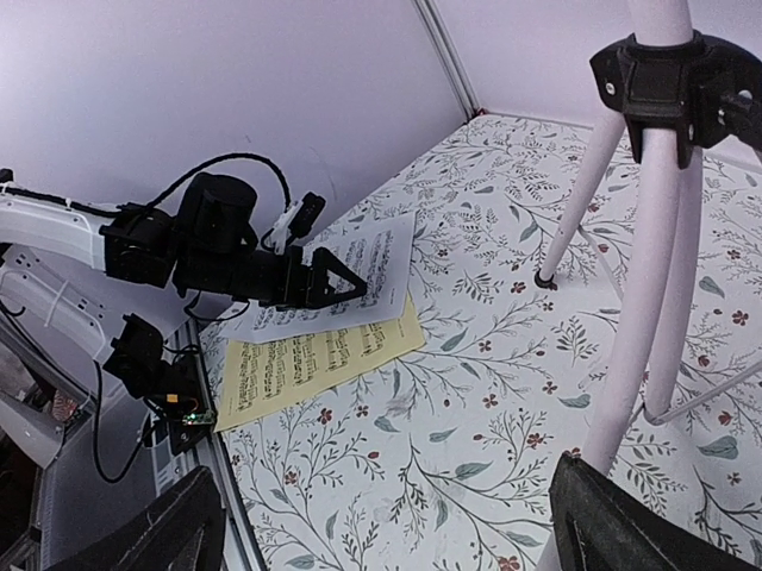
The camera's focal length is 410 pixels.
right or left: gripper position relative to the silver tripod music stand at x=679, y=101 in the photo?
Left
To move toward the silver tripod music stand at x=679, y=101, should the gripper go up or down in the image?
Up
